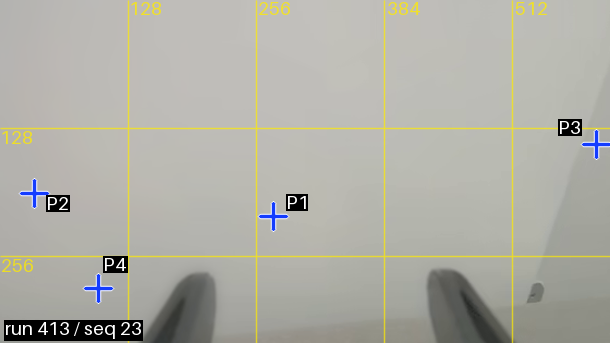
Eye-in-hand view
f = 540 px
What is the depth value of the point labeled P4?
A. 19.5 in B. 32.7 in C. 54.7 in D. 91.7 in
A. 19.5 in
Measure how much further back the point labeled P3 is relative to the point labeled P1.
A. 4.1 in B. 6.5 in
B. 6.5 in
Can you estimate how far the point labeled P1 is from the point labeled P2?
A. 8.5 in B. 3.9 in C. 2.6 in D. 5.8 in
A. 8.5 in
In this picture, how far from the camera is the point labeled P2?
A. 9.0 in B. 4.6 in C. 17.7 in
C. 17.7 in
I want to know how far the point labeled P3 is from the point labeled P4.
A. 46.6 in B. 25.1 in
B. 25.1 in
